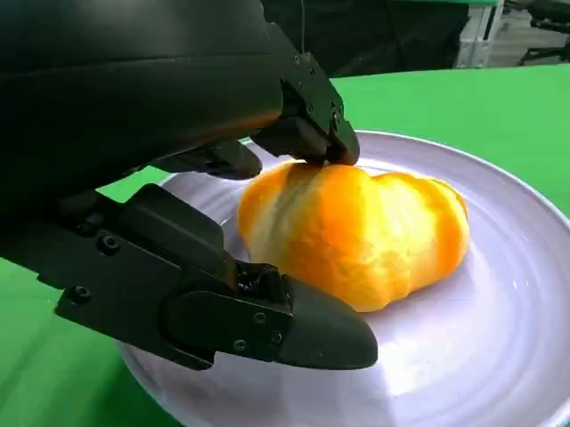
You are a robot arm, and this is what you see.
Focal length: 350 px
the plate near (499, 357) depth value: 12.4 centimeters.
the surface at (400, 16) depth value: 77.0 centimeters.
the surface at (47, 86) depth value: 5.1 centimeters.
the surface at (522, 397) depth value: 10.9 centimeters.
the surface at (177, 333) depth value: 8.0 centimeters.
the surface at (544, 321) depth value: 13.1 centimeters.
